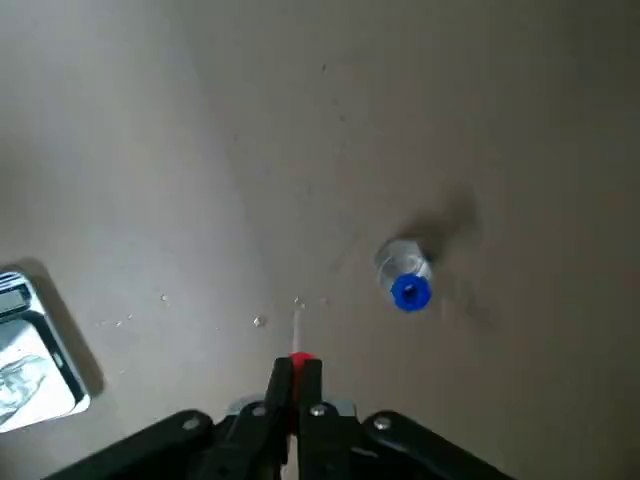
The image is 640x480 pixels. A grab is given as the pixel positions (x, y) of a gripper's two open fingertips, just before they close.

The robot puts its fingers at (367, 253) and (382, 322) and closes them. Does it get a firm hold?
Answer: No

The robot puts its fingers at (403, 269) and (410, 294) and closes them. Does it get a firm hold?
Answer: No

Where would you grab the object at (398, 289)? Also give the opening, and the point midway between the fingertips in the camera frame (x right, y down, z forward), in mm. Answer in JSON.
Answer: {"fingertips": [[360, 286], [446, 269]], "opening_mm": 86, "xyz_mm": [81, 36, 383]}

